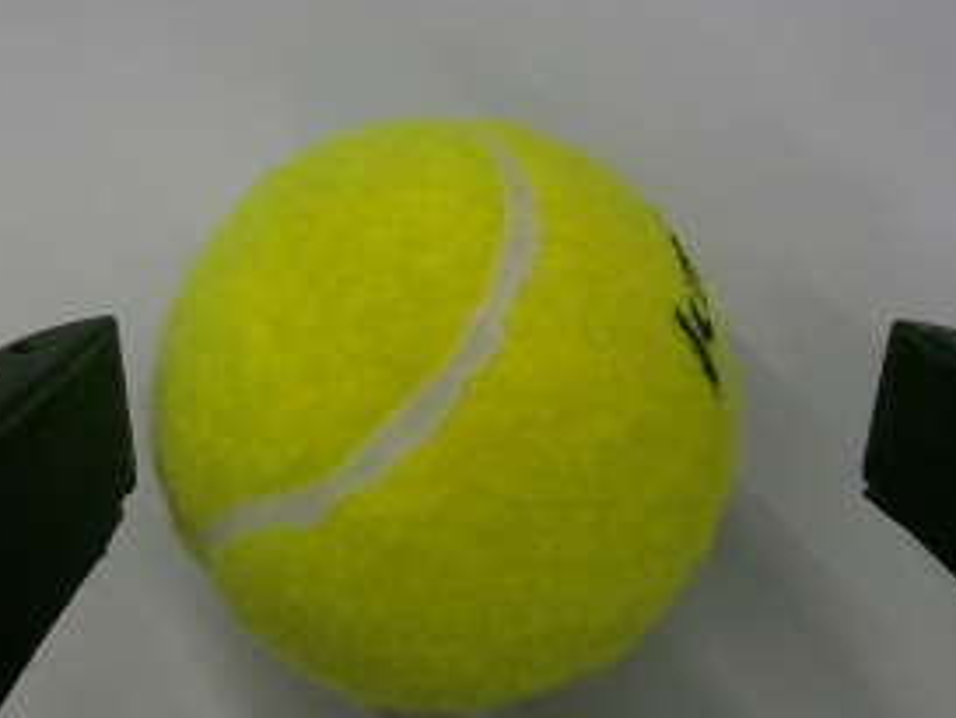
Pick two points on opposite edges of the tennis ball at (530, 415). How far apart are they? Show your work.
Actual size ≈ 5.5 cm
Edges: (155, 415), (733, 415)
Apparent size = 733 - 155 = 578 px
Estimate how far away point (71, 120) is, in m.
0.15
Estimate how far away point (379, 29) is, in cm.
15.3
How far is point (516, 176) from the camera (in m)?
0.07
